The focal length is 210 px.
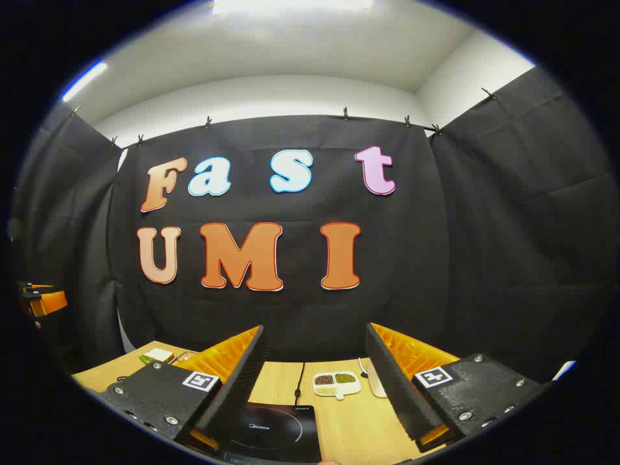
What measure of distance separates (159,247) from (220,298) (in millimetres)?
401

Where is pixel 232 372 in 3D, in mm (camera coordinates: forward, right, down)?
(77, -40, 81)

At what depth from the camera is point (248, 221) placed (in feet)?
2.677

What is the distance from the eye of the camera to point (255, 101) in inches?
42.73

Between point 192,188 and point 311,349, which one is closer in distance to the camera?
point 311,349

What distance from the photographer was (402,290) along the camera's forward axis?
797 millimetres

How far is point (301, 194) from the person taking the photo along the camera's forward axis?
854 mm

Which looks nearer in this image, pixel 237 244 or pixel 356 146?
pixel 237 244

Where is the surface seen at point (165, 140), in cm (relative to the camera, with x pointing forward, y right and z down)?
(87.3, -84.7, -61.9)

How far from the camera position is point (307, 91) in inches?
44.91

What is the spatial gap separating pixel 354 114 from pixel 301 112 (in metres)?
0.341

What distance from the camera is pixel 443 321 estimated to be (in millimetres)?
770

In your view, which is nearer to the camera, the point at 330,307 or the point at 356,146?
the point at 330,307

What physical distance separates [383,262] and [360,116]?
1.007m

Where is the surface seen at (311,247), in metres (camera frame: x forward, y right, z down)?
(0.811, 0.006, 0.068)

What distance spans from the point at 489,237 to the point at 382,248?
0.510m

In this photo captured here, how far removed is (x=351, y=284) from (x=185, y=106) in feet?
5.403

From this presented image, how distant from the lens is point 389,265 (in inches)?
32.09

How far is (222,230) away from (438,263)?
981 mm

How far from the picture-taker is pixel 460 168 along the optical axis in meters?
0.808

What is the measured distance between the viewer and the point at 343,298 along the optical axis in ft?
2.561
